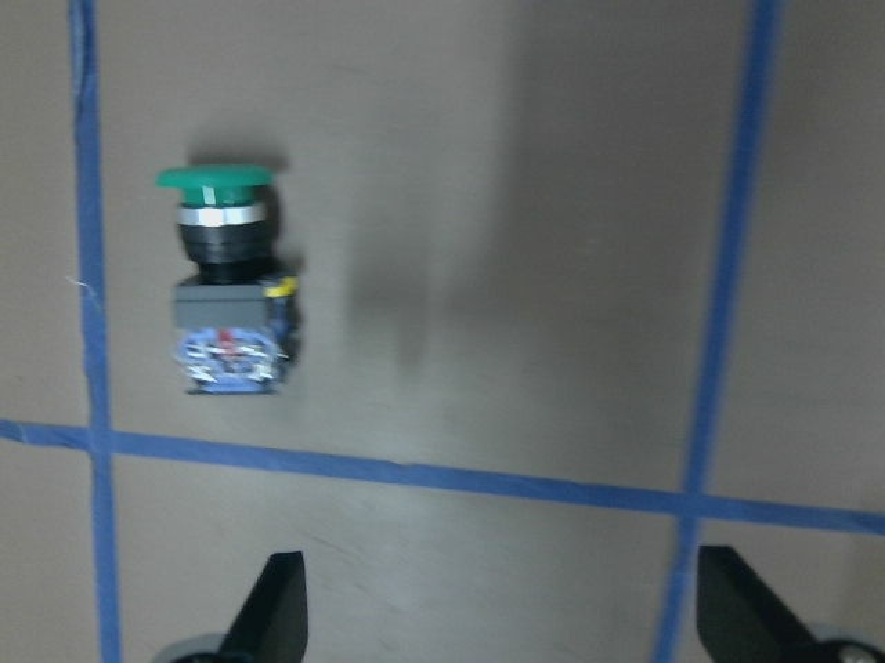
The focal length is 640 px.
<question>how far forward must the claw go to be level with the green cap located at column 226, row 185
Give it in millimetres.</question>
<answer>Roughly 62 mm.</answer>
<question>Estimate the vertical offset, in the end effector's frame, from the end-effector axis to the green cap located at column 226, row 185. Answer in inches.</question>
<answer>The gripper should go 3.9 in up.</answer>
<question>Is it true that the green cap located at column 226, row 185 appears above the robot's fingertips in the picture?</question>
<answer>Yes.</answer>
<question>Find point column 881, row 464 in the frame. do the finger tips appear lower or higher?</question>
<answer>The finger tips are lower in the frame.</answer>
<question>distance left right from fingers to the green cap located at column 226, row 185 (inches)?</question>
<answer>Maybe 3.4 in to the left.</answer>
